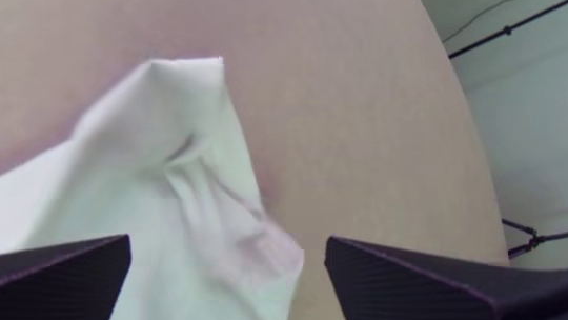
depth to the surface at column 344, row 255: 3.9 in
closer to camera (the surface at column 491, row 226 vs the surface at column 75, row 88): the surface at column 75, row 88
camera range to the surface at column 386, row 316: 3.0 in
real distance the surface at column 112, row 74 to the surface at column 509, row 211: 77.6 in
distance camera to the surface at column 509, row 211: 64.8 in
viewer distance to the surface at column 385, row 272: 3.1 in
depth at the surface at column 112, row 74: 8.8 in
